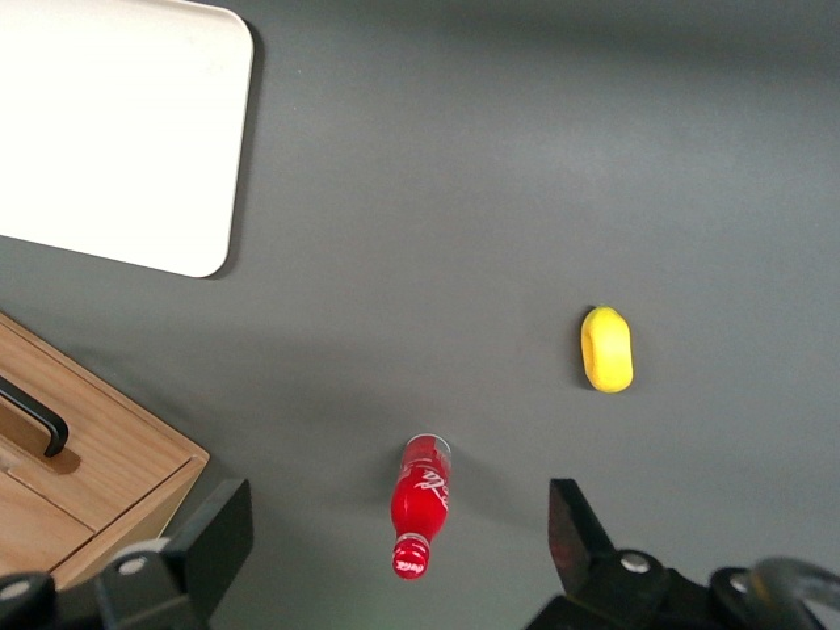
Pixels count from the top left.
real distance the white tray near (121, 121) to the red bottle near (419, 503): 0.48 m
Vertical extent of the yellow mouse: 0.05 m
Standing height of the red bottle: 0.19 m
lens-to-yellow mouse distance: 0.48 m
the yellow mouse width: 0.04 m
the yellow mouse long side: 0.08 m
